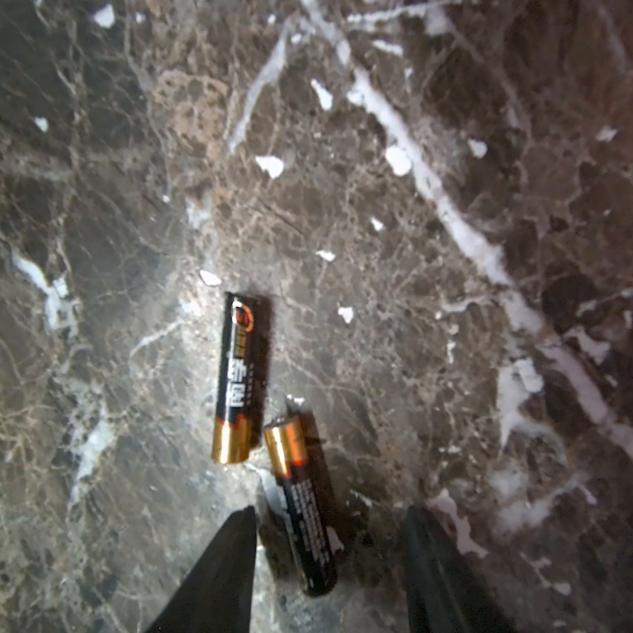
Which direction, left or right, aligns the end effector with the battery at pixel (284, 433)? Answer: Left.
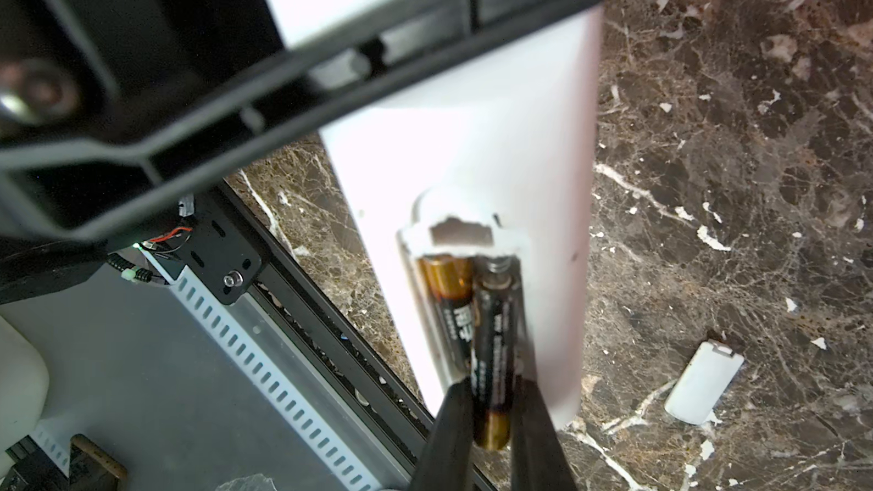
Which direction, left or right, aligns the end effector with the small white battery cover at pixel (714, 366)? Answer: Right.
